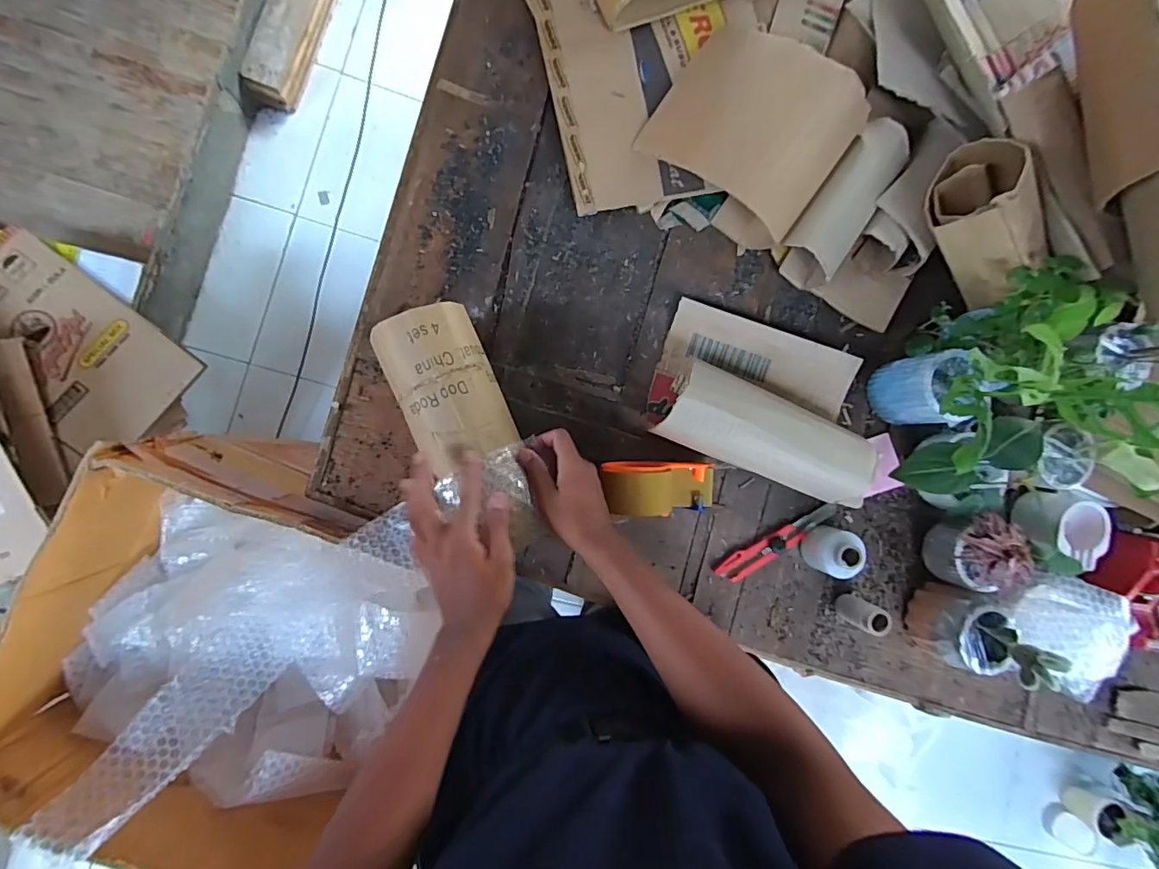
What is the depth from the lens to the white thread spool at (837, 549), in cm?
67.3
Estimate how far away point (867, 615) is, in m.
0.658
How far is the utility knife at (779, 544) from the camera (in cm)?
68.7
